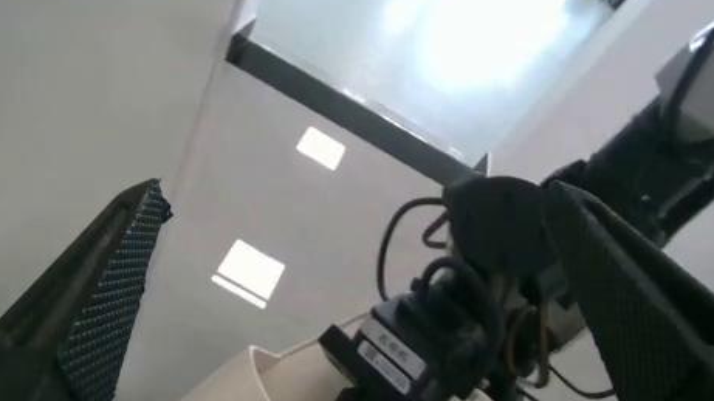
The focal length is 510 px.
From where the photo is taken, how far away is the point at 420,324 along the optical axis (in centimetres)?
29.3

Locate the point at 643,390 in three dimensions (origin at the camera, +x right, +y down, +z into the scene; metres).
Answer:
(0.051, 0.034, 0.094)

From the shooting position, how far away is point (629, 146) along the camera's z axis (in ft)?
1.063

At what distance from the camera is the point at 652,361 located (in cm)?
9.1

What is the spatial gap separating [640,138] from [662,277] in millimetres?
253

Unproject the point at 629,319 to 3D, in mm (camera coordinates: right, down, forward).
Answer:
(51, 23, 98)

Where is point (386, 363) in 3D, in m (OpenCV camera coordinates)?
(0.016, 0.091, 0.282)

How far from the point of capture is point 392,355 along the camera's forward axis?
0.284m

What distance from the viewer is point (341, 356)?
28.9 centimetres

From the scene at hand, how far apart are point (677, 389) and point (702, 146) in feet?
0.901

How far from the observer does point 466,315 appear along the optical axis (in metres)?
0.295

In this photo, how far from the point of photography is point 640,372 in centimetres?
9.5

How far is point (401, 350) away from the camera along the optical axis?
284 mm

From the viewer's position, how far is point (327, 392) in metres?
0.348
